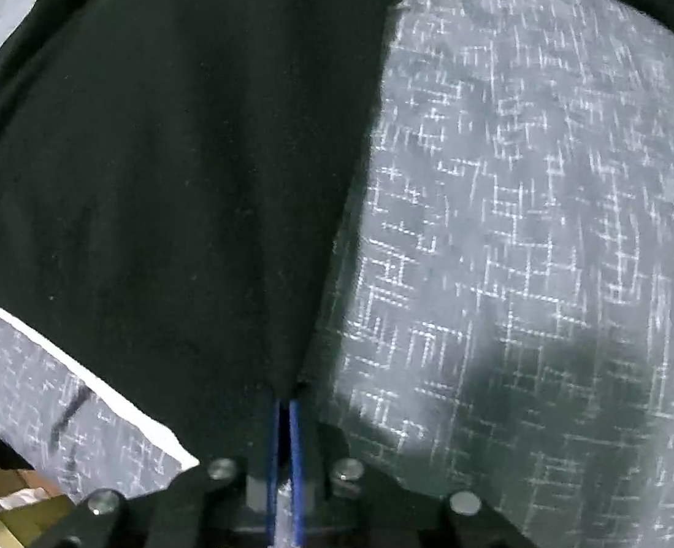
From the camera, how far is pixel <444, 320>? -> 13.3 cm
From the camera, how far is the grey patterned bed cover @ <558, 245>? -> 12.6 cm
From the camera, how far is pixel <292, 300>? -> 14.2 cm
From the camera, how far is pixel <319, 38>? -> 17.6 cm
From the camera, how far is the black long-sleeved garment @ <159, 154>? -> 18.6 cm
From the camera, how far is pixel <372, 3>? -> 18.7 cm
